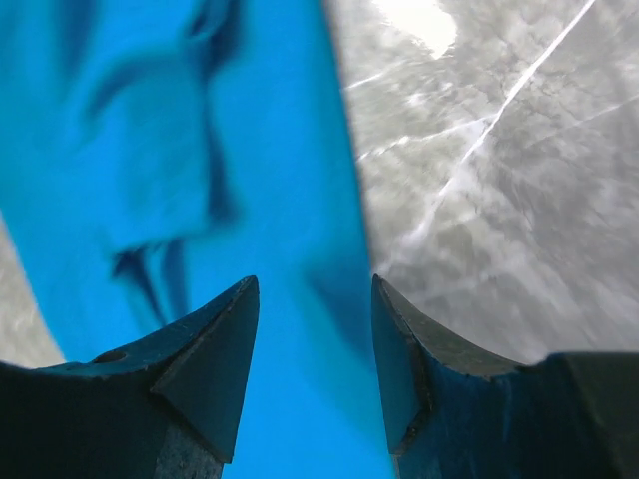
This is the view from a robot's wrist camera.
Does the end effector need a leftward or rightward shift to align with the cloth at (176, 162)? The cloth at (176, 162)? left.
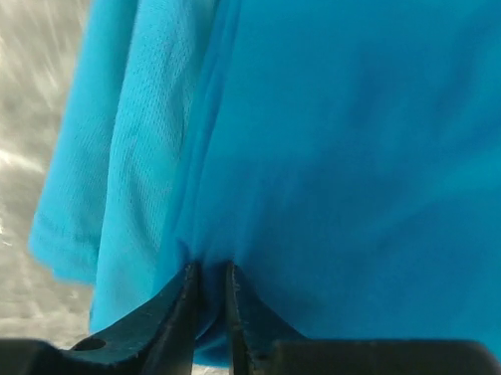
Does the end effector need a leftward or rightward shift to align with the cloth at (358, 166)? The cloth at (358, 166)? right.
